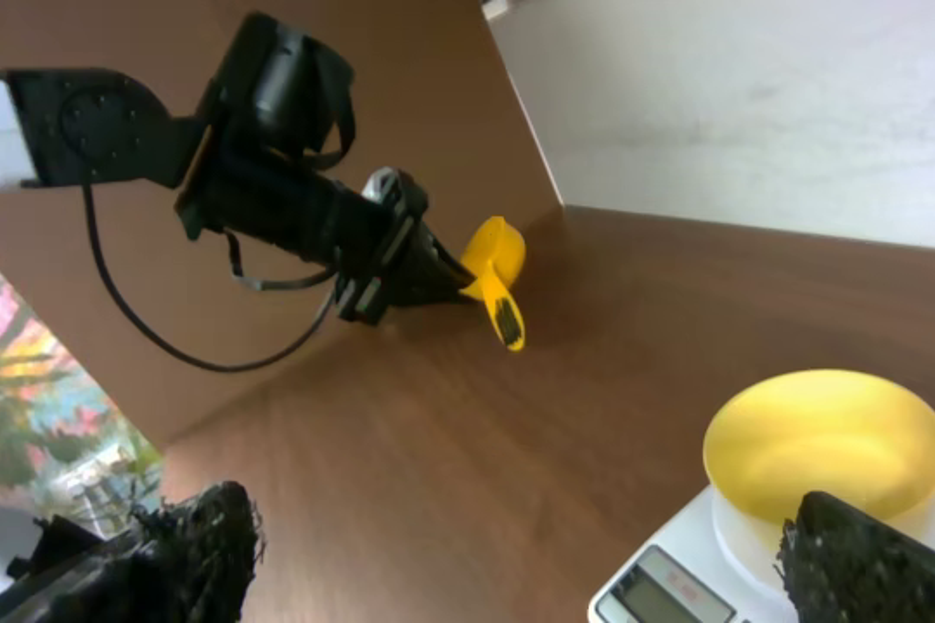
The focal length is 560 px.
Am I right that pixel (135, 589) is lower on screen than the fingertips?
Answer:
Yes.
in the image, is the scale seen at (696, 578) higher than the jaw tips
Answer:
No.
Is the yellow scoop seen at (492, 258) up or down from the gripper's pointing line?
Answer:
Down.
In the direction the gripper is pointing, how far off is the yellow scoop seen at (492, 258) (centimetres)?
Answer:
About 31.9 centimetres.
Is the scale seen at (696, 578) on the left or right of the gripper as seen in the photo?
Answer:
Right.
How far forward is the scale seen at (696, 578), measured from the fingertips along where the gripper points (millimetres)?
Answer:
About 162 millimetres.
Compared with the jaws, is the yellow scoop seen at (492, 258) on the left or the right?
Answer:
Left.
